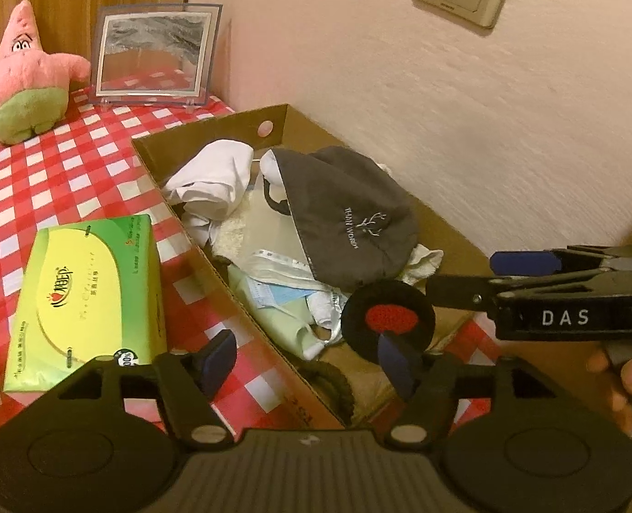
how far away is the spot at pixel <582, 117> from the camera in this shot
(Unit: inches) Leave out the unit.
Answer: 6.9
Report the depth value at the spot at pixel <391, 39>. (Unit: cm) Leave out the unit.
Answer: 27.0
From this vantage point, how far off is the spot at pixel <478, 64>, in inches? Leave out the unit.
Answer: 8.7
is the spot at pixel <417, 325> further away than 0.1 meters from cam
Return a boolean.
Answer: True
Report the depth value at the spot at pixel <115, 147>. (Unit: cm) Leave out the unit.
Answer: 38.6
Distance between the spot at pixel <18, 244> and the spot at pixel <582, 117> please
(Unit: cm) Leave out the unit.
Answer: 51.7
